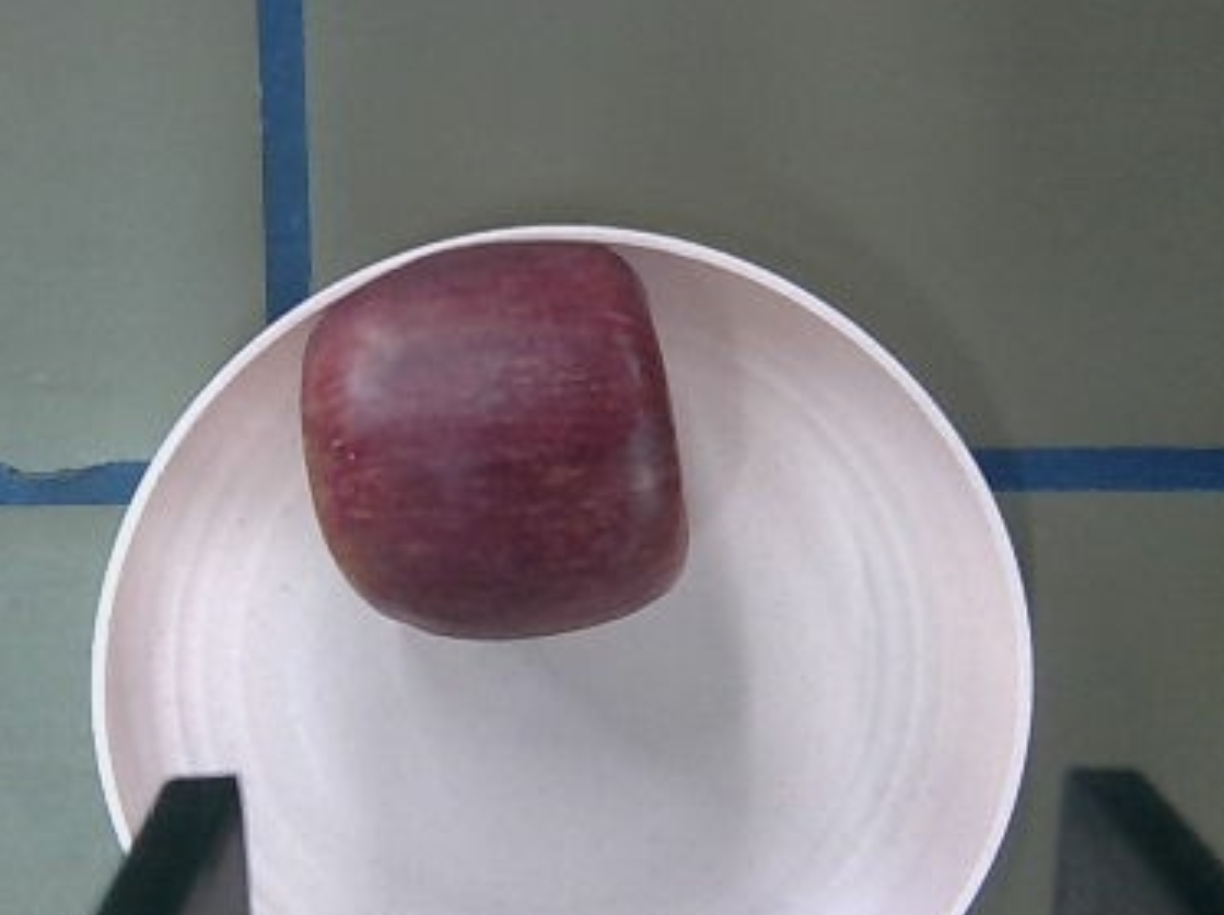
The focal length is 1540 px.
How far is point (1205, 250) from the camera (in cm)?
33.8
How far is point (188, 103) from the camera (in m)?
0.33
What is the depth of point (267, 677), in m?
0.34
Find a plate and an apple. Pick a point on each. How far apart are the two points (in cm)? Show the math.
Plate: at (582, 883), depth ≈ 34.8 cm
Apple: at (487, 401), depth ≈ 25.9 cm
Gap across the image ≈ 10.8 cm
Depth gap = 34.8 − 25.9 = 8.9 cm
Straight-line distance = √(gap across the image² + depth gap²) = √(10.8² + 8.9²) = 14.0 cm
